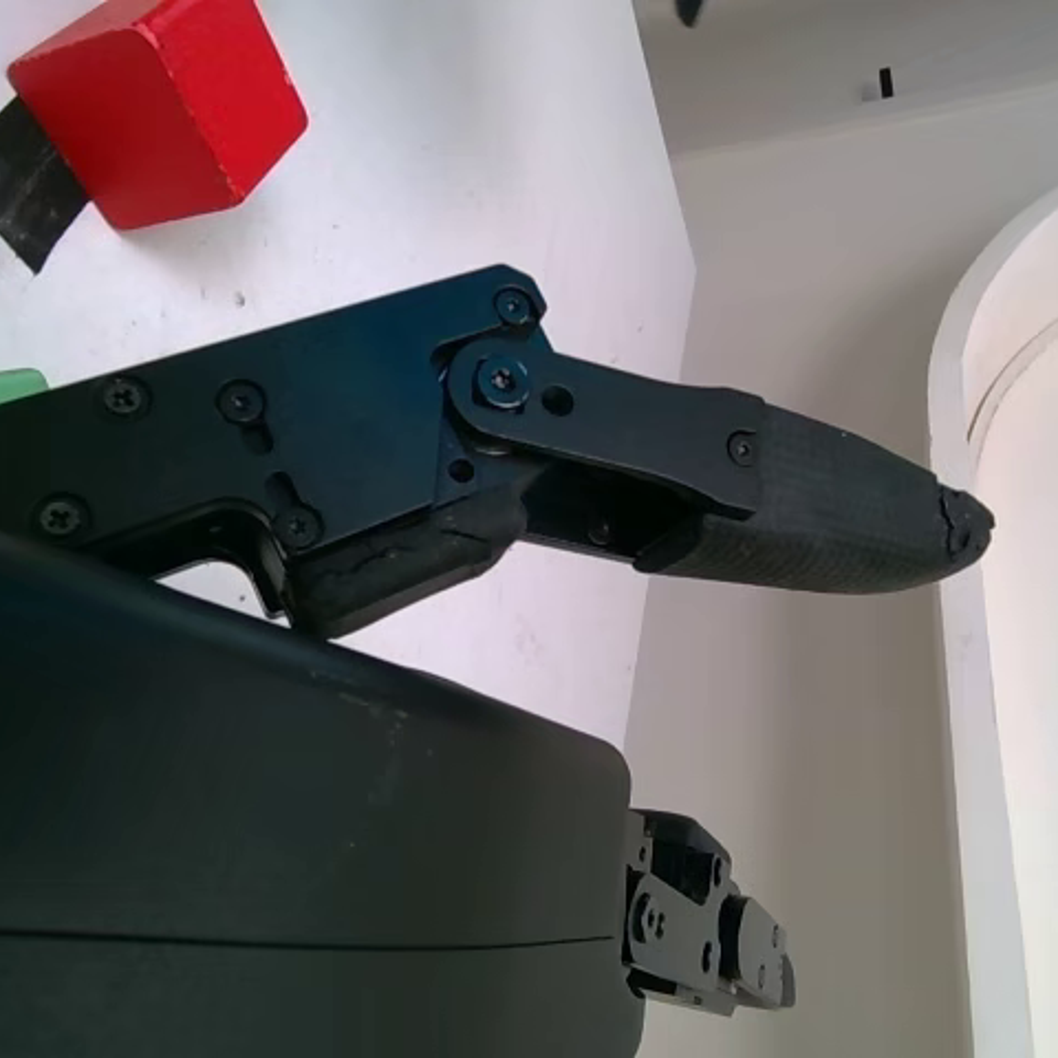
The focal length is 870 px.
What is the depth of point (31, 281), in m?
0.227
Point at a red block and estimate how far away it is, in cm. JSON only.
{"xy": [170, 104], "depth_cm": 21.3}
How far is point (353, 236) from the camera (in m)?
0.362
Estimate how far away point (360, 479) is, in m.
0.080
